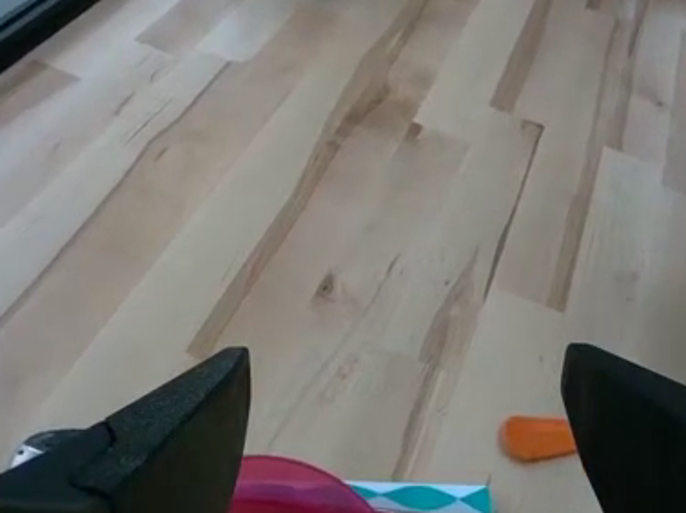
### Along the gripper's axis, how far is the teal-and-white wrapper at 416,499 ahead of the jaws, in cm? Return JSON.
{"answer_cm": 10.7}

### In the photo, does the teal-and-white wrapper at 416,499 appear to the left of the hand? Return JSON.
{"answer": false}

